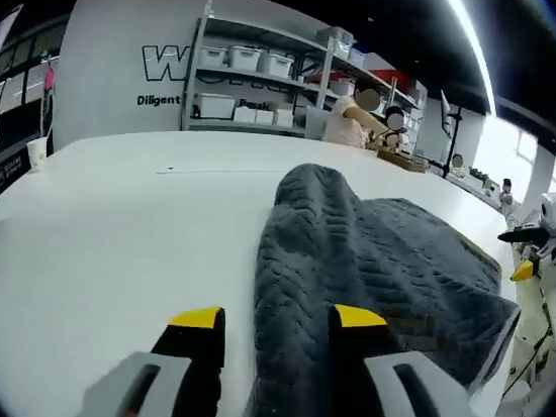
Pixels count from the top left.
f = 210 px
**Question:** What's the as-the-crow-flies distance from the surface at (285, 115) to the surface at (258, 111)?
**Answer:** Measured point to point, the surface at (285, 115) and the surface at (258, 111) are 0.39 metres apart.

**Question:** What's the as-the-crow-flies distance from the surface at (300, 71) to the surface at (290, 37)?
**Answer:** Measured point to point, the surface at (300, 71) and the surface at (290, 37) are 0.87 metres apart.

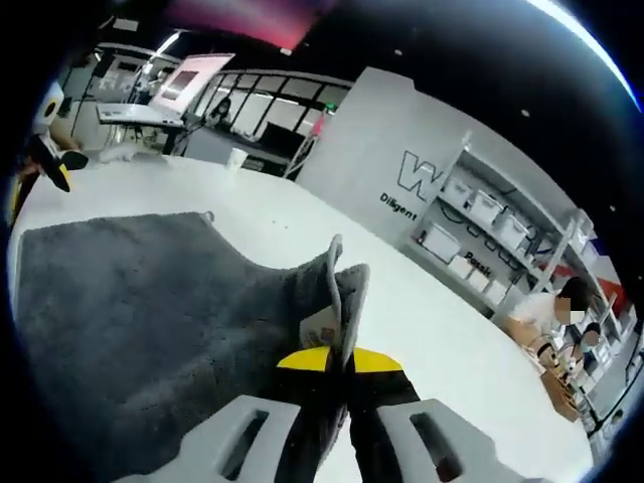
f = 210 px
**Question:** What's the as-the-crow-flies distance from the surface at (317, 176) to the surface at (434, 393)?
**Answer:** Measured point to point, the surface at (317, 176) and the surface at (434, 393) are 2.73 metres apart.

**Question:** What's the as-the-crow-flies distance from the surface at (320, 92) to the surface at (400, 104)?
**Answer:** Measured point to point, the surface at (320, 92) and the surface at (400, 104) are 1.98 metres apart.

